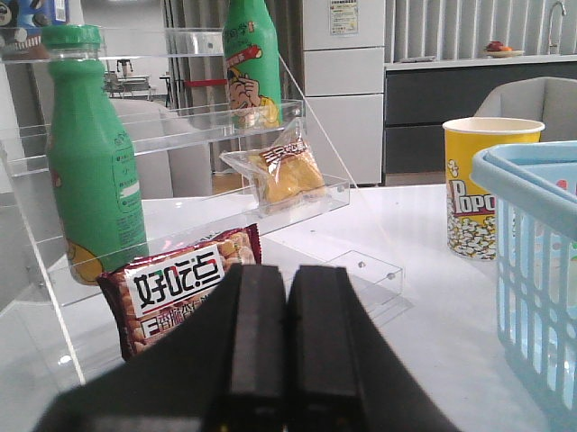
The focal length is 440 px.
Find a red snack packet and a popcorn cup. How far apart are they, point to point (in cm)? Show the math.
Red snack packet: pixel (151, 294), depth: about 34.3 cm
Popcorn cup: pixel (471, 227), depth: about 58.8 cm
Offset across the image: about 35.0 cm
Depth offset = 58.8 - 34.3 = 24.5 cm
Straight-line distance = sqrt(offset across the image^2 + depth offset^2) = sqrt(35.0^2 + 24.5^2) = 42.7 cm
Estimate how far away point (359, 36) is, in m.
3.37
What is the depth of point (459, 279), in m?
0.55
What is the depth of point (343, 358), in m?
0.08
